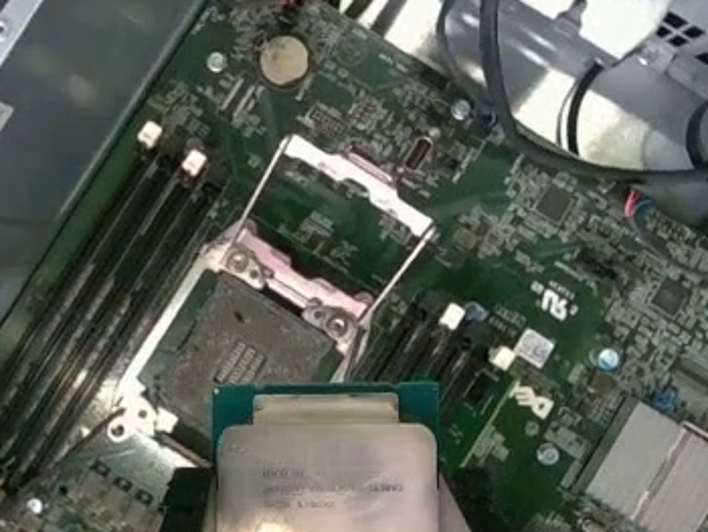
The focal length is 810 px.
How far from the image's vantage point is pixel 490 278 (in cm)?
32.7

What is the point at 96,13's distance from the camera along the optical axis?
0.212 metres

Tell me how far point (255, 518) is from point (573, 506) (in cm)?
20.6

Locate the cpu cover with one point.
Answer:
[338, 205]

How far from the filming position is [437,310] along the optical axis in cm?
31.0

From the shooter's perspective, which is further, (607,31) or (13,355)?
(13,355)

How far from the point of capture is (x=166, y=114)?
1.041ft

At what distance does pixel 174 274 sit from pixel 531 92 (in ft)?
0.547

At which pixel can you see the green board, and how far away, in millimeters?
(591, 306), 330 millimeters

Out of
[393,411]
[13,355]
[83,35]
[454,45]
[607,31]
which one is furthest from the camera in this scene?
[454,45]

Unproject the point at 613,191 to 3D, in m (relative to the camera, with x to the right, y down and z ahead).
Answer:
(0.104, -0.030, 0.330)

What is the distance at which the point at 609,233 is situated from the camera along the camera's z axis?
0.330 meters

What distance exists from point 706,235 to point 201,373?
0.209 m

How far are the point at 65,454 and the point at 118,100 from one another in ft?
0.463

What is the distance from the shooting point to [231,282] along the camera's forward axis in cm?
31.6

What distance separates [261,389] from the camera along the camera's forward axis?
0.533 feet

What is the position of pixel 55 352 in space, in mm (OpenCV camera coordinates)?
(-119, 35, 315)

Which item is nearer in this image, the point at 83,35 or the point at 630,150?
the point at 83,35

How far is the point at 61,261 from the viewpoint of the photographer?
0.316 metres
